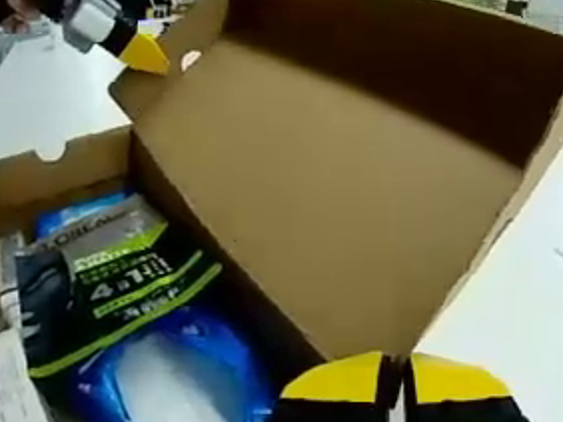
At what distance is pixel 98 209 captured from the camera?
322 millimetres

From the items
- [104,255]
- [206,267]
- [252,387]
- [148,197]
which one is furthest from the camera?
[148,197]

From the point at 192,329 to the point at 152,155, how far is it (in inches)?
5.64

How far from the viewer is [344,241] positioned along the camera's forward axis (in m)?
0.184

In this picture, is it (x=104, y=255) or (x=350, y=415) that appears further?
(x=104, y=255)

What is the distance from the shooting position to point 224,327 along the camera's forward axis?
206 mm

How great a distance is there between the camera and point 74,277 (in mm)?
233

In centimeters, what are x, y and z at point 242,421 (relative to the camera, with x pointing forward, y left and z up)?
(17.2, 2.2, -9.3)

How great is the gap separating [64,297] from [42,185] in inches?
5.48

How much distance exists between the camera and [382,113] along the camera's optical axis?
208 mm

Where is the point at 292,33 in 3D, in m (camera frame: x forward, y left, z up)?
(0.282, -0.003, 0.125)

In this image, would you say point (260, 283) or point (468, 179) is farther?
point (260, 283)

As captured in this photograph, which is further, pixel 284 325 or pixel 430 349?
pixel 430 349

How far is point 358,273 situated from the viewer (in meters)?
0.173

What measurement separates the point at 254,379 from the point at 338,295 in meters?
0.058

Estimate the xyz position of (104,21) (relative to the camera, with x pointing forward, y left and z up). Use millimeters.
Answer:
(265, 136, 129)

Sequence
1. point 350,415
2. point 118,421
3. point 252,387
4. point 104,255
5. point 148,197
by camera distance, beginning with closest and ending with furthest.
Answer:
point 350,415 → point 118,421 → point 252,387 → point 104,255 → point 148,197

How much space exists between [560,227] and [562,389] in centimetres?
21.8

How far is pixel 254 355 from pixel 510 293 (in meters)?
0.218

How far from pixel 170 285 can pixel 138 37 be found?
0.188 metres

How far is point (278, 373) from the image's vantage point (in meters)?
0.190

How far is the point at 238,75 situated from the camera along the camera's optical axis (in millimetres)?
297

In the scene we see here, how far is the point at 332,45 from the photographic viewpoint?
0.820ft
